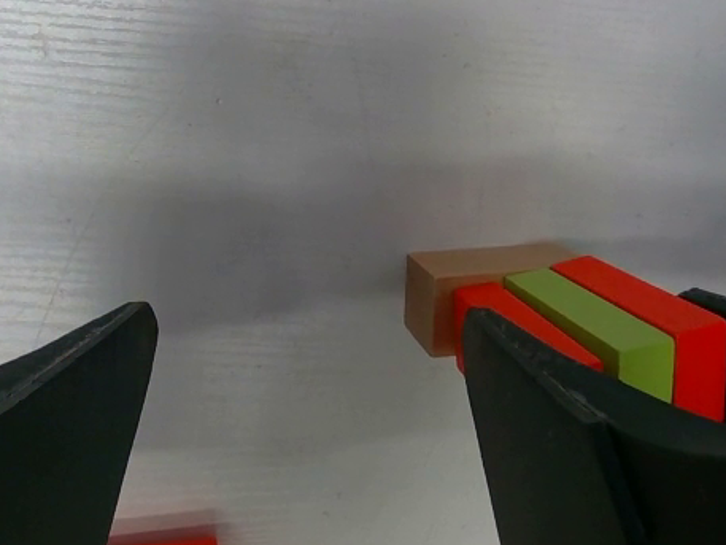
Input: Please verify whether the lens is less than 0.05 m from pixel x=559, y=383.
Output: No.
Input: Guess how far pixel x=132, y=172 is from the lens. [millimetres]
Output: 162 mm.
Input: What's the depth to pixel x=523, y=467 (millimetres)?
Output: 107 mm.
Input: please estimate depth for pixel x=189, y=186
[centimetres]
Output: 16.8 cm.
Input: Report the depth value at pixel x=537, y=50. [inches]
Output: 7.1 in.
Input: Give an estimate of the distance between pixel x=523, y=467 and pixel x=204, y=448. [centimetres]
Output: 11.8 cm.
